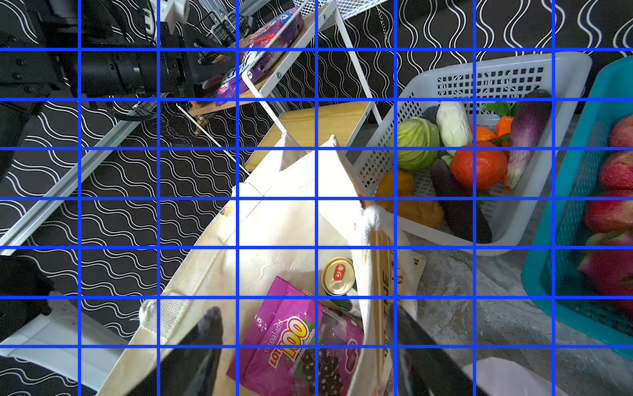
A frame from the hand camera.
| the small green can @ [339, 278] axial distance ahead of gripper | 172 millimeters |
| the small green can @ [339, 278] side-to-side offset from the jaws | right by 53 millimeters |
